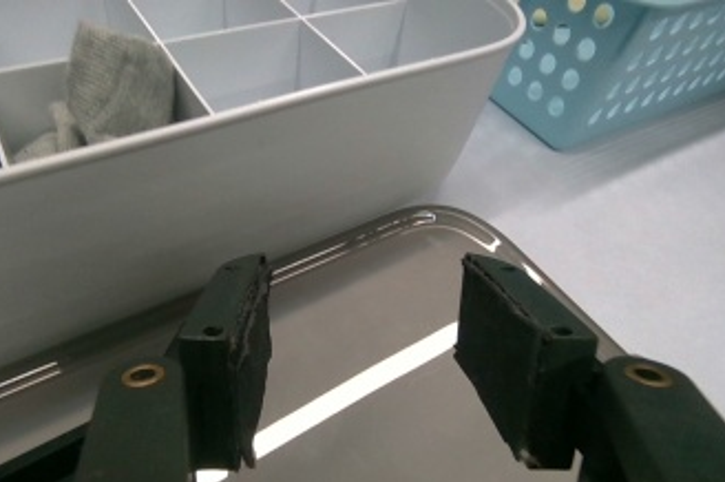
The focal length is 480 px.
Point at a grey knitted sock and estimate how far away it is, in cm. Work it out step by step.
Location: (118, 80)
Edges: (67, 82), (173, 82)
Apparent size = 173 − 67 = 106 px
Actual size ≈ 3.5 cm
Distance from the camera = focal length × actual size ÷ apparent size = 480 × 3.5 ÷ 106 = 15.8 cm
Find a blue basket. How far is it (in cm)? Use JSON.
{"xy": [613, 60], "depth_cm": 21.4}
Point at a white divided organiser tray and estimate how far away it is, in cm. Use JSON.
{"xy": [5, 257], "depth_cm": 11.5}
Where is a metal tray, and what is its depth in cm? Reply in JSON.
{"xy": [385, 456], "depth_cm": 14.9}
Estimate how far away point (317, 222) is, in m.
0.18
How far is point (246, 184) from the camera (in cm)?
14.3
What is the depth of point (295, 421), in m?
0.15
